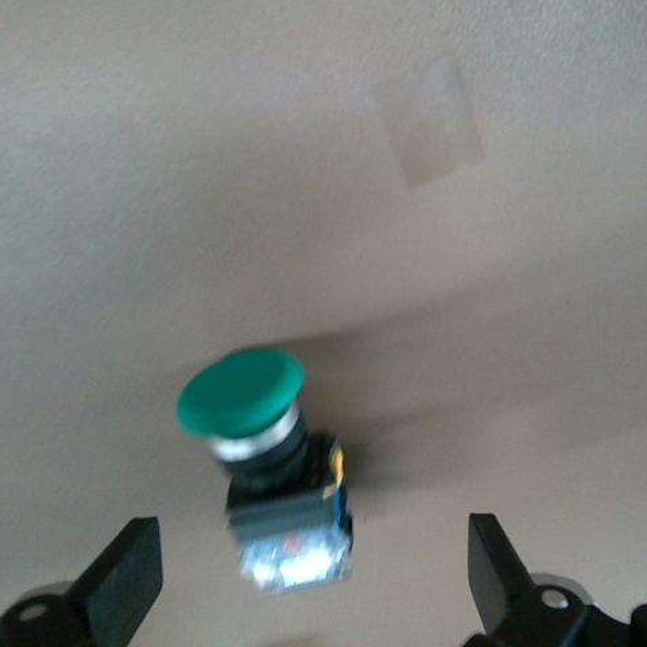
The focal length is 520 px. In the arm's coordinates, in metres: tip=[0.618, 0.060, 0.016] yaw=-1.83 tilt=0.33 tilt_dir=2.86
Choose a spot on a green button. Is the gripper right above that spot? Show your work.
Green button: pixel (240, 394)
Going straight down, the gripper lands at: (318, 522)
Error right in the image ~ -0.021 m
Error up in the image ~ 0.044 m
Image right, in the arm's axes = (cos(yaw), sin(yaw)) = (cos(-1.83), sin(-1.83)) = (-0.256, -0.967)
Image up, in the arm's axes = (-sin(yaw), cos(yaw)) = (0.967, -0.256)
Move = error right * image right + error up * image up = -0.021 * (-0.256, -0.967) + 0.044 * (0.967, -0.256) = (0.048, 0.009) m
Goal = tip + move = (0.618, 0.060) + (0.048, 0.009) = (0.666, 0.069) m
Length of the move = sqrt(0.048**2 + 0.009**2) = 0.049 m
Lined up (within 0.02 m)? 0.049 >= 0.02, so no
